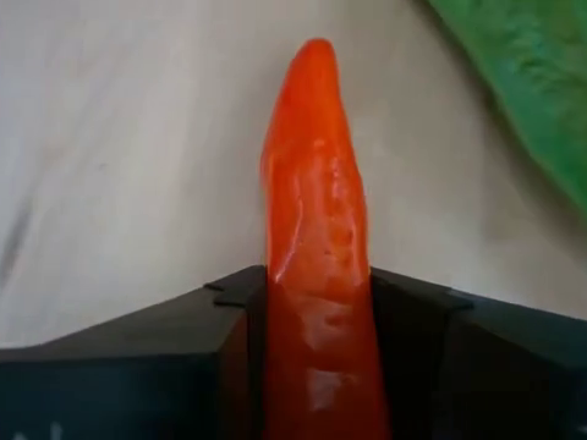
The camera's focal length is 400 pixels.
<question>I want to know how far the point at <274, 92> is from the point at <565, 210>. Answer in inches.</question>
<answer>4.3 in.</answer>
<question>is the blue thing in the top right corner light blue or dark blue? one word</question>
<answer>Green</answer>
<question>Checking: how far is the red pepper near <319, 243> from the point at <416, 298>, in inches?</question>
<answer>1.0 in.</answer>
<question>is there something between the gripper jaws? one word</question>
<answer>Yes</answer>
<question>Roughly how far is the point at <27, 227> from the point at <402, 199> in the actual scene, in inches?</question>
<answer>4.4 in.</answer>
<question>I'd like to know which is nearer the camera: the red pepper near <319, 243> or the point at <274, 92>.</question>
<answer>The red pepper near <319, 243>.</answer>
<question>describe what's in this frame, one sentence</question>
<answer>A shiny, tapered red-orange object that looks like a pepper sits between dark gripper jaws over a pale surface, with part of something green at the top right.</answer>
